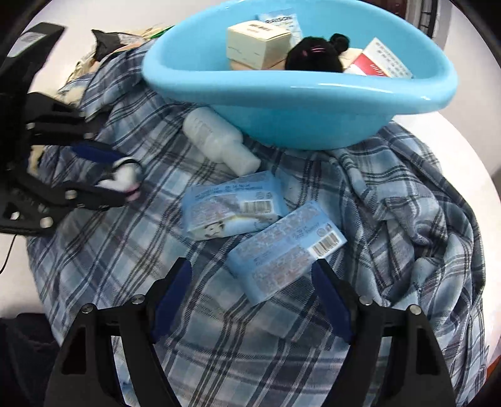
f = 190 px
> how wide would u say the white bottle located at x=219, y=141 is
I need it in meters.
About 0.038m, judging by the image.
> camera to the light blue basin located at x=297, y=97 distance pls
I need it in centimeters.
About 6.3cm.
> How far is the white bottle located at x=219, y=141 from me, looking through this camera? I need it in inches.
About 6.1in from the camera.
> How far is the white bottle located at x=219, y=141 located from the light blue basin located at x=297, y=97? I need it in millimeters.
~104mm
